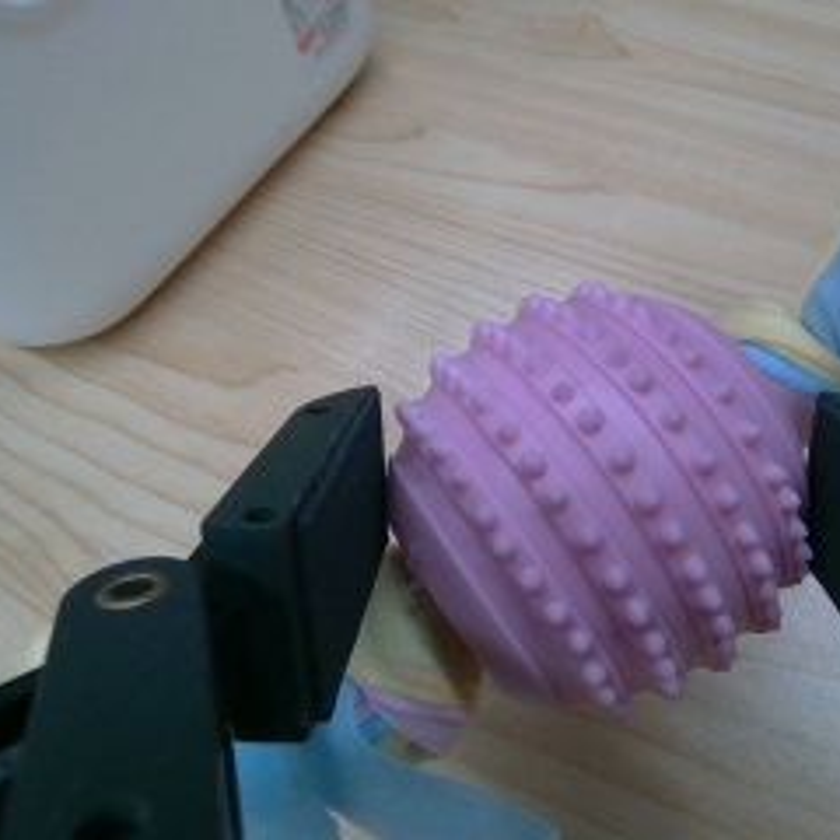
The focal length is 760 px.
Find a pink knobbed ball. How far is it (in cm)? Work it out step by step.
Pixel: (600, 456)
Edge pixels: (480, 324), (733, 646)
Span in pixels = sqrt((733 - 480)**2 + (646 - 324)**2) = 410 px
Real span ~ 4.9 cm
Distance from the camera = focal length * real span / span in pixels = 760 * 4.9 / 410 = 9.1 cm
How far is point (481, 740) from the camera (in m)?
0.160
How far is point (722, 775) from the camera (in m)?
0.153
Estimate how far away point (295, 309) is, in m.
0.220
